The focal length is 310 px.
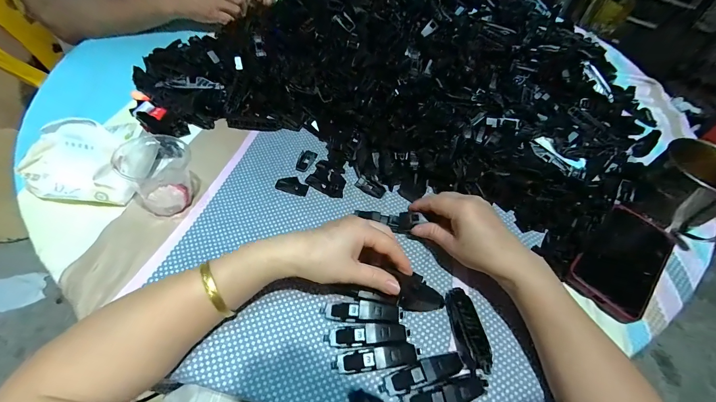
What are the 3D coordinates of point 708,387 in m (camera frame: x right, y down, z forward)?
(1.152, 0.615, 1.025)

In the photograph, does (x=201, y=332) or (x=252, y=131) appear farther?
(x=252, y=131)

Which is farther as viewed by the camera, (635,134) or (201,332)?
(635,134)

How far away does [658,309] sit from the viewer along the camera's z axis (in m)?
0.341

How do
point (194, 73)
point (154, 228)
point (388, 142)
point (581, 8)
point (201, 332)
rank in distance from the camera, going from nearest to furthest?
1. point (201, 332)
2. point (154, 228)
3. point (388, 142)
4. point (194, 73)
5. point (581, 8)

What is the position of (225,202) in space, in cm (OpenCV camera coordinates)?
(-16.7, 0.2, 39.3)

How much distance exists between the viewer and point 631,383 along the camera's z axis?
10.12 inches

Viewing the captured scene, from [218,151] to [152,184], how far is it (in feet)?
0.312

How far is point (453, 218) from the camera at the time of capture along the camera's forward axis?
320 millimetres

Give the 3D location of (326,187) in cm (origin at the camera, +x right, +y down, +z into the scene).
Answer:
(-4.2, -1.8, 41.5)

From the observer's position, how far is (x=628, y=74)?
67.1 centimetres

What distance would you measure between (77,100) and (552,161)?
75.1cm

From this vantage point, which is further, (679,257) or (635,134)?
(635,134)

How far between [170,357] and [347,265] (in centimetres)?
16.3

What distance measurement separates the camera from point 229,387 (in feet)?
0.886

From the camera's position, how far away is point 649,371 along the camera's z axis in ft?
3.631

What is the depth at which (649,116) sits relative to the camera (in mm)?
560

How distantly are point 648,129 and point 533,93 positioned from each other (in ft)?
0.694

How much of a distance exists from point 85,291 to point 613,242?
2.116 feet

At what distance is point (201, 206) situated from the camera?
384mm

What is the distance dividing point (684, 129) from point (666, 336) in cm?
112.7

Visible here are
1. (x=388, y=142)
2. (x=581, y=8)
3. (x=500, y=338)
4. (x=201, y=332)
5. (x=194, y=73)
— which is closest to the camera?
(x=201, y=332)

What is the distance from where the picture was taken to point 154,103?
473 millimetres
